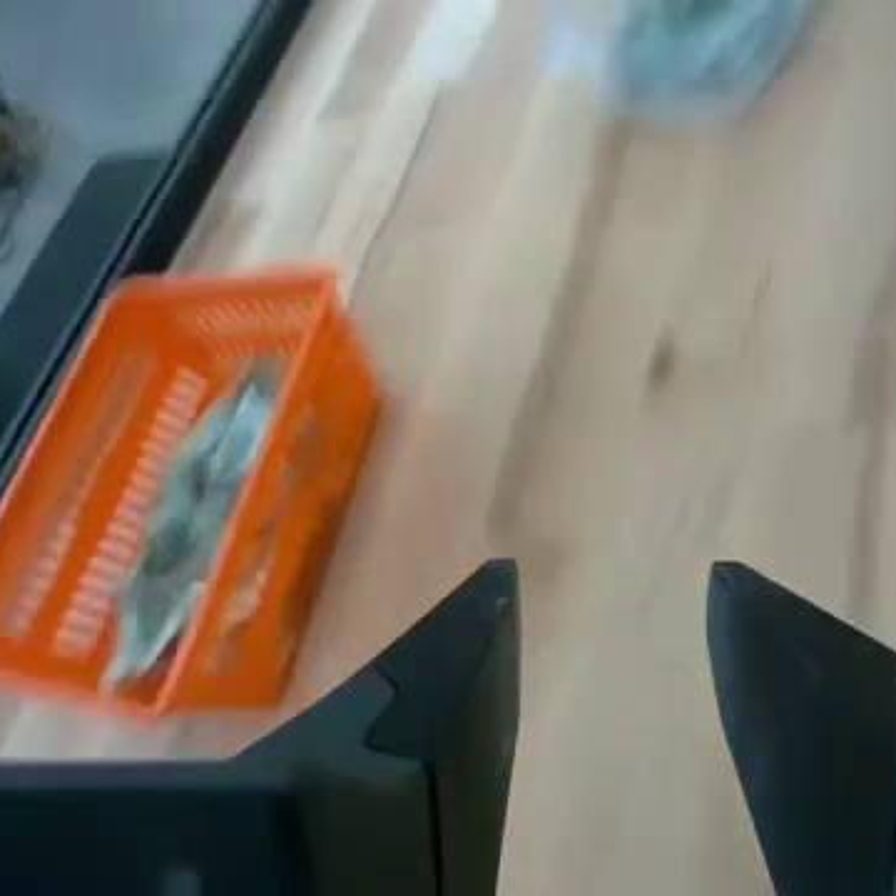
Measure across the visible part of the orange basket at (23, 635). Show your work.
True size ≈ 11.6 cm
Opposite edges: (34, 440), (331, 541)
Size in the image = √((331 - 34)² + (541 - 440)²) = 314 px
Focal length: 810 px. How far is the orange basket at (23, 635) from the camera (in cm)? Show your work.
Distance from the camera = focal length × true size / size in the image = 810 × 11.6 / 314 = 29.9 cm
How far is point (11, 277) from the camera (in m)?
2.175
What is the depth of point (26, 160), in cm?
245.8
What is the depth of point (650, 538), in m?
0.244
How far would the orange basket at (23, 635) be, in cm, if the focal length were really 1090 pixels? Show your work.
Distance from the camera = focal length × true size / size in the image = 1090 × 11.6 / 314 = 40.3 cm
